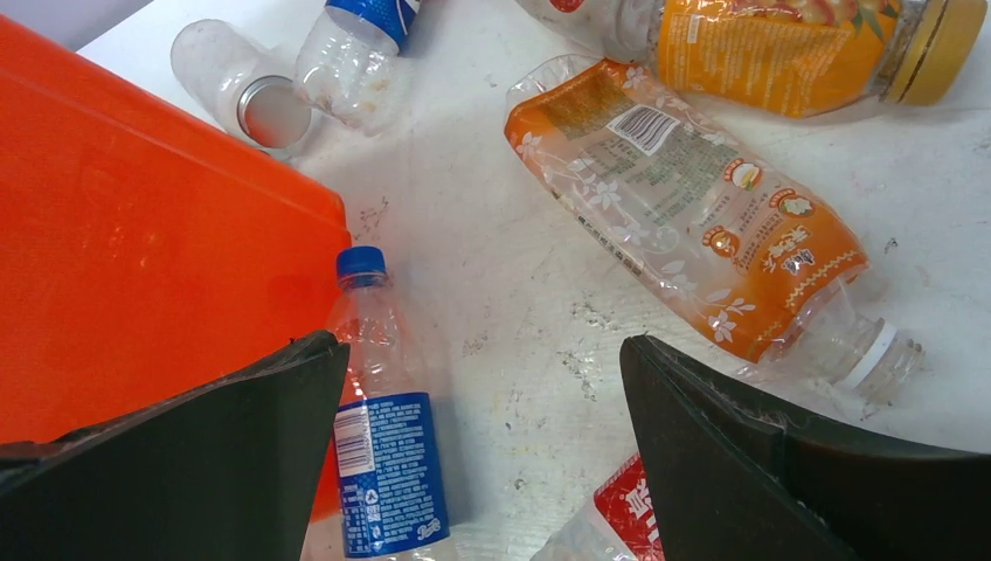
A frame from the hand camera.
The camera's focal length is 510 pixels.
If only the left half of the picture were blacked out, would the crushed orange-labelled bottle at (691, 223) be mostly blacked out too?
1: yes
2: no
2
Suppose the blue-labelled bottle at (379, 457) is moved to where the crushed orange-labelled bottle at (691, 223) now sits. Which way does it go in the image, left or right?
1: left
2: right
2
